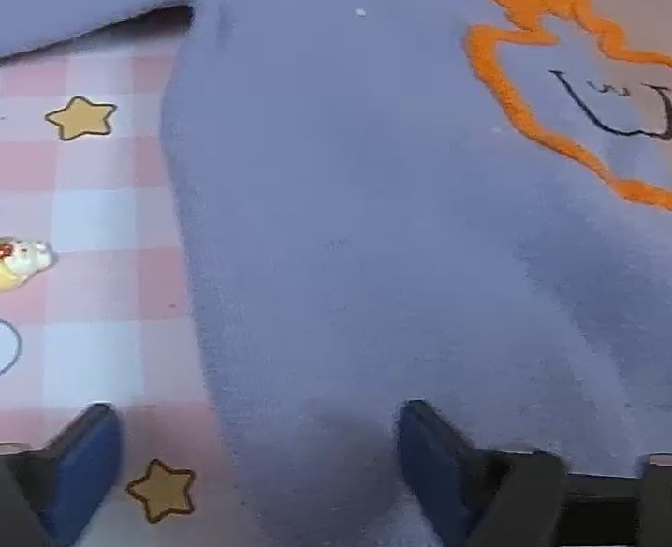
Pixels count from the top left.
Input: How much distance separates the camera from the point at (293, 403)? A rough figure will do.
Output: ~17 centimeters
Input: Quick one: depth of the point at (340, 269)? A rough figure will do.
Output: ~20 centimeters
Input: Can you tell how much farther the camera is from the point at (504, 4) than from the point at (620, 285)? A rough figure will do.
Output: ~13 centimeters
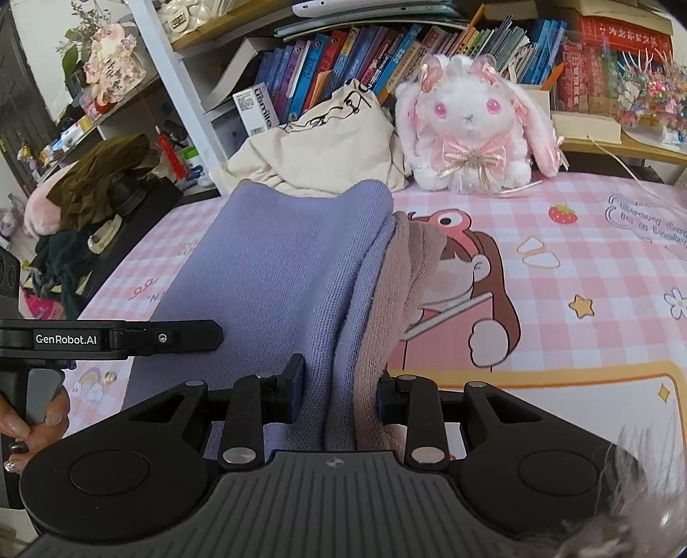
Input: How much distance separates the camera from the point at (135, 75)? A rough figure will do.
Output: ~44 centimeters
Input: Quick one: depth of the point at (491, 490)? A rough figure will do.
Output: ~4 centimeters
Input: Can you tell how much farther the camera is from the point at (325, 86) than from the point at (450, 289)? A rough figure will do.
Output: ~19 centimeters
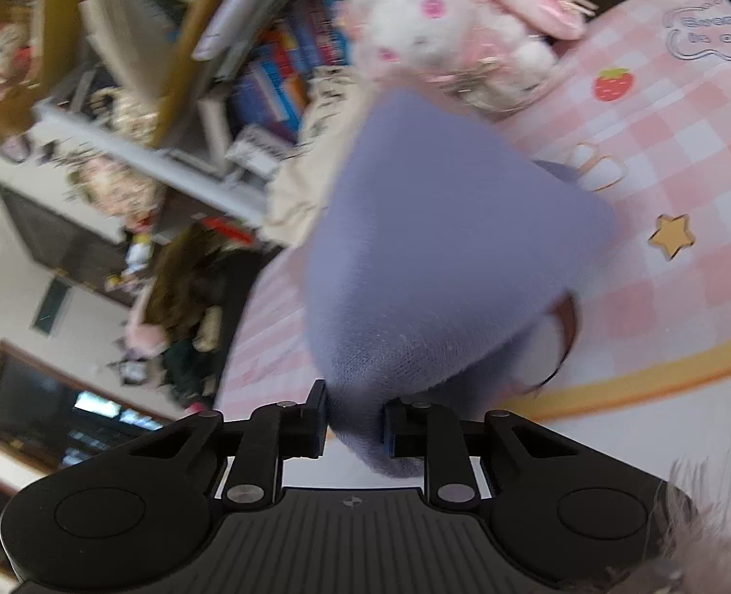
Input: How much distance separates the camera from the point at (622, 211)? A rough figure will do.
Output: ~15 centimeters
Input: Quick one: depth of the point at (612, 133)? A rough figure will do.
Output: ~17 centimeters
Input: Can you tell how much farther the camera is from the point at (452, 82) than from the point at (584, 115)? A rough figure will do.
Output: ~7 centimeters
